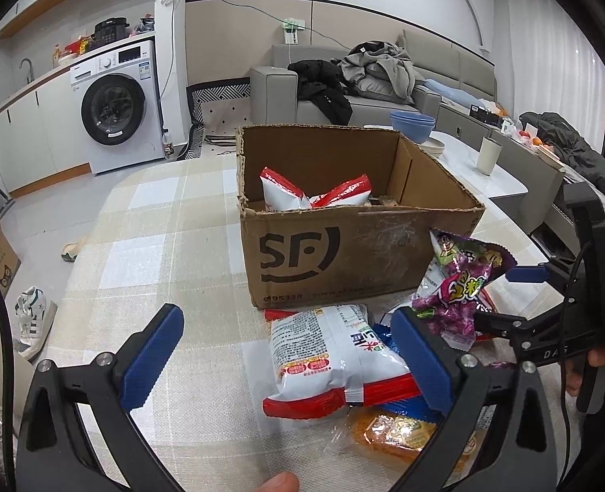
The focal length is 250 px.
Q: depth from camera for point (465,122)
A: Its depth is about 1.494 m.
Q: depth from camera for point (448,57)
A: Its depth is about 2.359 m.
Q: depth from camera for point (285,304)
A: Its depth is about 0.258 m.
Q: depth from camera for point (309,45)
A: Its depth is about 2.065 m.
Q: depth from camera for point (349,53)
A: Its depth is about 2.104 m.
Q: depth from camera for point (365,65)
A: Its depth is about 2.007 m.
